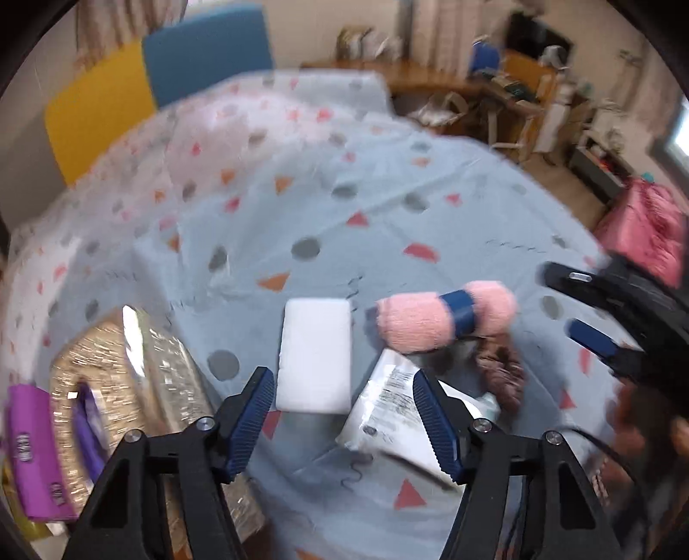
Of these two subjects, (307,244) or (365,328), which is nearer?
(365,328)

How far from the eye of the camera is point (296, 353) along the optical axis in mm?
214

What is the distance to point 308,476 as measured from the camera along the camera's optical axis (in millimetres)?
171

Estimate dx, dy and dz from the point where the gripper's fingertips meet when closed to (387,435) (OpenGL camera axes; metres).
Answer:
(0.033, -0.060, -0.038)

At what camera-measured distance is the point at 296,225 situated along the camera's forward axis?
293 mm

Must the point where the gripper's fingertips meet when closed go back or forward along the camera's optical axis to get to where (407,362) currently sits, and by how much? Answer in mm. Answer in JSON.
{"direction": "forward", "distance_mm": 62}

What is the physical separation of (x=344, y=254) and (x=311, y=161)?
154 millimetres

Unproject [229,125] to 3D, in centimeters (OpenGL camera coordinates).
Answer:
(-18.5, 28.9, -33.5)

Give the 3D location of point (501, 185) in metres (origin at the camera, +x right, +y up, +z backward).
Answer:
(0.259, 0.189, -0.344)

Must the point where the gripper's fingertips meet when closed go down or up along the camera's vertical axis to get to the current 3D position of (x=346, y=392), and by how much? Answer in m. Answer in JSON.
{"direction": "down", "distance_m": 0.037}

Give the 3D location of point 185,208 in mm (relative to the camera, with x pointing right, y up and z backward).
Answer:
(-238, 141, -334)

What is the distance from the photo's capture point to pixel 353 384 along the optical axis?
8.29 inches

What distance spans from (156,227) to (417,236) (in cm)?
36.6

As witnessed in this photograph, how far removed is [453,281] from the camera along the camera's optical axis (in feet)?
0.847

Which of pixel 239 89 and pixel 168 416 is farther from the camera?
pixel 239 89

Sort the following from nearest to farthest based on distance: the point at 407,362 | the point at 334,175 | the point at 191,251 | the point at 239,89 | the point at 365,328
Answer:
the point at 407,362 → the point at 365,328 → the point at 191,251 → the point at 334,175 → the point at 239,89

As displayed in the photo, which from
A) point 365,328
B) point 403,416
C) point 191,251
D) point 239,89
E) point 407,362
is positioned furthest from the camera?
point 239,89

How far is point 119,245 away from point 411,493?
1.623 ft

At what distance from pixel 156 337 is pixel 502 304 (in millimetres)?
286

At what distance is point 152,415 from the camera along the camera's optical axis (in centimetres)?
11.0

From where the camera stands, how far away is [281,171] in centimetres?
30.6

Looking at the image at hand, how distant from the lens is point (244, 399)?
0.281 ft

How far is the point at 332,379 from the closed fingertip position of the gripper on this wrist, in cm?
7.9

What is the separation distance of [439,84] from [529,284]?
76.5 centimetres

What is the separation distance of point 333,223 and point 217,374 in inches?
8.00

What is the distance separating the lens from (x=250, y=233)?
11.03 inches

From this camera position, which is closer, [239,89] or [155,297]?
[155,297]
